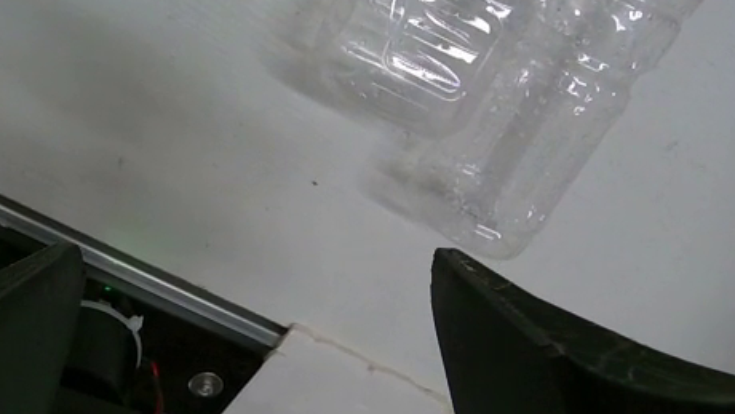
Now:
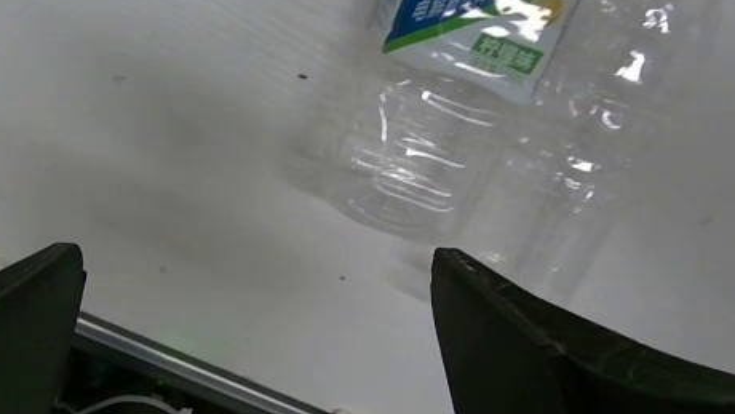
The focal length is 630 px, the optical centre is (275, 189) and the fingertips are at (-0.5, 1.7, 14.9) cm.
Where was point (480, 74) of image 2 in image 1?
out of view
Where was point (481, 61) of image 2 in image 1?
out of view
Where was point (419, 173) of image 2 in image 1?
[426, 59]
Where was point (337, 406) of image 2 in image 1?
[294, 320]
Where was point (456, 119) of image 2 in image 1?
out of view
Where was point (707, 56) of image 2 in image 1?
out of view
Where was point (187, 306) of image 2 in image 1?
[144, 205]
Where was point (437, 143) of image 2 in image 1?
[451, 24]
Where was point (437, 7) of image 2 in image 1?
out of view
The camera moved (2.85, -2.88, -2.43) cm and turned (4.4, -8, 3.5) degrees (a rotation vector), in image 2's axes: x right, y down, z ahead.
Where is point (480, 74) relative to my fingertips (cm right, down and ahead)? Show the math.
Same point in image 1: out of view, so can't triangulate
Depth ~ 22.6 cm
Right of the camera = (x - centre x) * depth / focal length = (480 - 275) * 22.6 / 630 = 7.4 cm
Down from the camera = (y - centre y) * depth / focal length = (74 - 189) * 22.6 / 630 = -4.1 cm
Offset = (right, down, depth) - fingertips = (7.4, -4.1, 22.6) - (-0.5, 1.7, 14.9) = (7.9, -5.8, 7.7) cm
Between the fingers? no
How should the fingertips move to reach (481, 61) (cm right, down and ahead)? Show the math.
Same point in image 1: out of view, so can't triangulate
Depth ~ 22.4 cm
Right of the camera = (x - centre x) * depth / focal length = (481 - 275) * 22.4 / 630 = 7.3 cm
Down from the camera = (y - centre y) * depth / focal length = (61 - 189) * 22.4 / 630 = -4.6 cm
Offset = (right, down, depth) - fingertips = (7.3, -4.6, 22.4) - (-0.5, 1.7, 14.9) = (7.8, -6.3, 7.5) cm
Between the fingers? no
